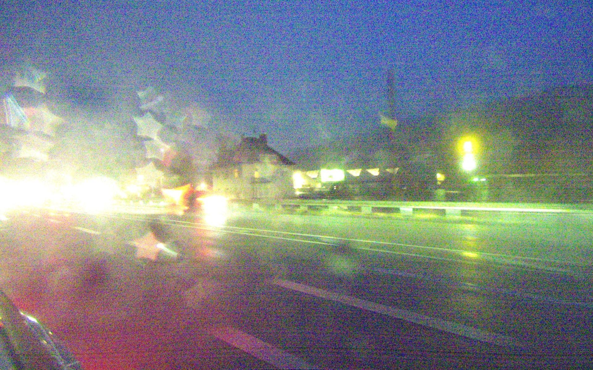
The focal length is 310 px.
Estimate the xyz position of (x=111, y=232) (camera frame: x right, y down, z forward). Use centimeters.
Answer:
(-669, 176, 1142)

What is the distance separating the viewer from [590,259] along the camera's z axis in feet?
19.3

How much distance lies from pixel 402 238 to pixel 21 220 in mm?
19837

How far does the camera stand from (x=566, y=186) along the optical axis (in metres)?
41.0

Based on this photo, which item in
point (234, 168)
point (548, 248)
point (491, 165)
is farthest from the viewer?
point (234, 168)

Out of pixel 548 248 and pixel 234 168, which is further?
pixel 234 168

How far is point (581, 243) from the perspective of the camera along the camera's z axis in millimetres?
7473

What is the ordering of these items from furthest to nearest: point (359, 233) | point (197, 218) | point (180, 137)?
point (197, 218), point (359, 233), point (180, 137)

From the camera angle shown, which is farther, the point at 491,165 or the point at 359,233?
the point at 491,165

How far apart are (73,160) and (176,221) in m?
70.2

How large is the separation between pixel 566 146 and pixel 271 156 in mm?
47118

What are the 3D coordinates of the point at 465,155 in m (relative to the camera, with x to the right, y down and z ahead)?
(27.04, -4.30, 48.08)

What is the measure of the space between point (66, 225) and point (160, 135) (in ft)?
47.4

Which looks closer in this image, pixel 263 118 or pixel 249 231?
pixel 263 118

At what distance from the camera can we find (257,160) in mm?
61328

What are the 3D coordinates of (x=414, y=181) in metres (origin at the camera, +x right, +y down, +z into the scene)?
(17.95, -0.41, 45.03)

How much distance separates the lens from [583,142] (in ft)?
130

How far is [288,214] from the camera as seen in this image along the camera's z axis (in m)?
18.5

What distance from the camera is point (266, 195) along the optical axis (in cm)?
5953

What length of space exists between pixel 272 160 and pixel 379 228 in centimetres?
5443

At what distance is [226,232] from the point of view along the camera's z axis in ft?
35.5

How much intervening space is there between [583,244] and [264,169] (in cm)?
5642

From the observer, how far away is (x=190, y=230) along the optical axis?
11704 mm
